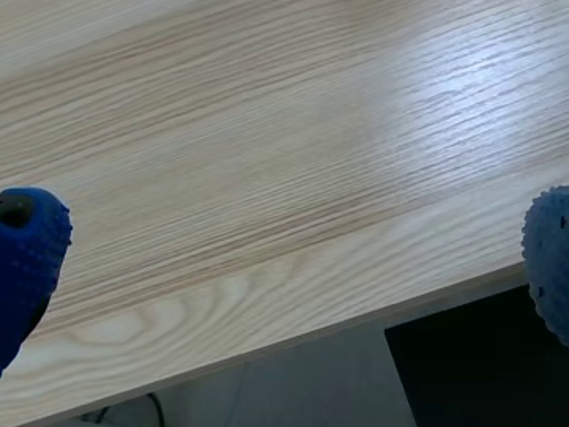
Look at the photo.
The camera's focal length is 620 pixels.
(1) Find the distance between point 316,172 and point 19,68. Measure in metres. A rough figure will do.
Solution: 0.20 m
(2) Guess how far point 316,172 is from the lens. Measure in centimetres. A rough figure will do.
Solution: 30 cm
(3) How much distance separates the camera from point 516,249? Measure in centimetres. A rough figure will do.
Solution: 27 cm
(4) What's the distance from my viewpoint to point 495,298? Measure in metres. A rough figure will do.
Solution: 0.49 m
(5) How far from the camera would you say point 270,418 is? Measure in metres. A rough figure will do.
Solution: 0.97 m
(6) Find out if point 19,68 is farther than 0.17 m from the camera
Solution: Yep
